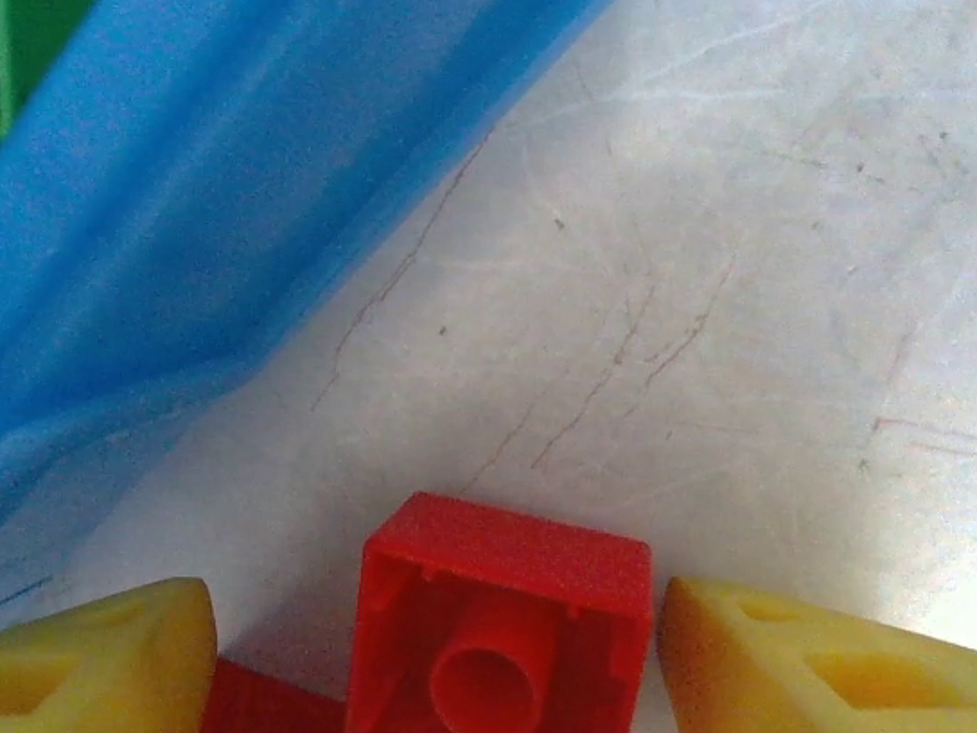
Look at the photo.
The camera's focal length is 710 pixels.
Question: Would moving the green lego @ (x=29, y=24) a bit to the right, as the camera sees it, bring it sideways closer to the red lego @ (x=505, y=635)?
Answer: yes

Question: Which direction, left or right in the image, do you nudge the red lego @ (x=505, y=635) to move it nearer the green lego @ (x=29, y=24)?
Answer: left

